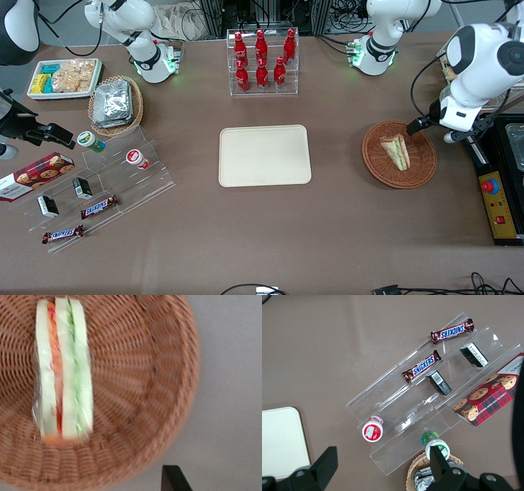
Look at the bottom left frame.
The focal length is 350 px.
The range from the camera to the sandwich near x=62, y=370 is 0.328m.
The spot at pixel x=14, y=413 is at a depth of 0.399m.
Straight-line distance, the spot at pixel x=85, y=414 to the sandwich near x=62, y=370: 0.047m.
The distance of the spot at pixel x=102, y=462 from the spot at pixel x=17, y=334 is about 0.174m.
